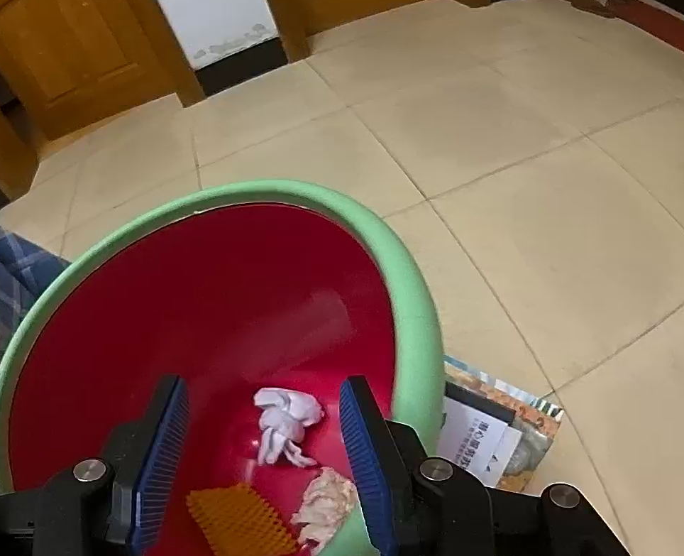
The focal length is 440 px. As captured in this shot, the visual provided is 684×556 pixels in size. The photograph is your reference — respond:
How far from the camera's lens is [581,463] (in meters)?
0.56

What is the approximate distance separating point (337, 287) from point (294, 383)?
16.2 centimetres

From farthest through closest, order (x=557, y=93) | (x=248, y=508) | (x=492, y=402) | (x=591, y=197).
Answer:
1. (x=557, y=93)
2. (x=591, y=197)
3. (x=492, y=402)
4. (x=248, y=508)

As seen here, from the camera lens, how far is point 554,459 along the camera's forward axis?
22.54 inches

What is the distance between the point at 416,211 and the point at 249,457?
688mm

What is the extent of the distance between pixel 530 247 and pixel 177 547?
0.79 m

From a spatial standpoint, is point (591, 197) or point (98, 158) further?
point (98, 158)

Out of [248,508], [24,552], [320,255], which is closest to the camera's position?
[24,552]

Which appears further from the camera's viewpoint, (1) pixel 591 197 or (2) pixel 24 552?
(1) pixel 591 197

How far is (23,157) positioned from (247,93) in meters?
1.08

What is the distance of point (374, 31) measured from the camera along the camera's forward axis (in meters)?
1.60

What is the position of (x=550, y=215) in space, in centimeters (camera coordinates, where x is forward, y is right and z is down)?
(85.8, 45.2, -12.9)

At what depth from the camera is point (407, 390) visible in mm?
136

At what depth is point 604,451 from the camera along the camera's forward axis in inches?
21.94

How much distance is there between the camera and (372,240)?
176mm

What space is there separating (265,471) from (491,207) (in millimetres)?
737

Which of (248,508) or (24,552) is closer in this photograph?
(24,552)

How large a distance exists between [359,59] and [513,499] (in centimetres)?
161.2

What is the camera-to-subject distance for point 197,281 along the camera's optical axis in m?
0.29

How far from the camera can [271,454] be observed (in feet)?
1.19

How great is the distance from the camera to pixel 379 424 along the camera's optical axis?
9.7 cm

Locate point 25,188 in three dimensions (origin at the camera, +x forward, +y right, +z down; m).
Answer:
(1.512, -1.351, -0.395)

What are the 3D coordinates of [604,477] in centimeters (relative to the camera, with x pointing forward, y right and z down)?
(53.3, 41.3, 29.6)
